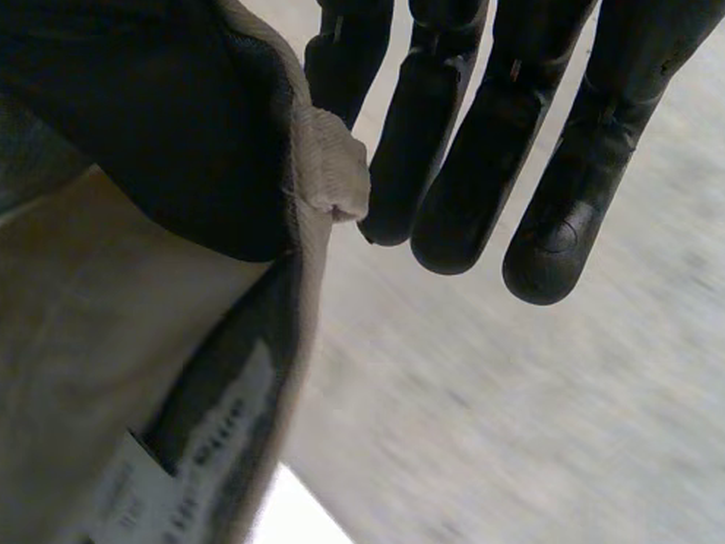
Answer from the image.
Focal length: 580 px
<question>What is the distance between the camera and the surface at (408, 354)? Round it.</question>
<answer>Estimated at 55 cm.</answer>
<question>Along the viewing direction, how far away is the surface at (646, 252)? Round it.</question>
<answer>Depth: 51 cm.</answer>
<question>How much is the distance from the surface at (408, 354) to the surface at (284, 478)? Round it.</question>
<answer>Looks like 17 cm.</answer>
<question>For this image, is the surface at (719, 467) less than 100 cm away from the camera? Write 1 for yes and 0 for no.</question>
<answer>1</answer>
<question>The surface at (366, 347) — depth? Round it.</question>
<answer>Roughly 57 cm.</answer>
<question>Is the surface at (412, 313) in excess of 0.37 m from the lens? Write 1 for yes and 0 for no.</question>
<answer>1</answer>
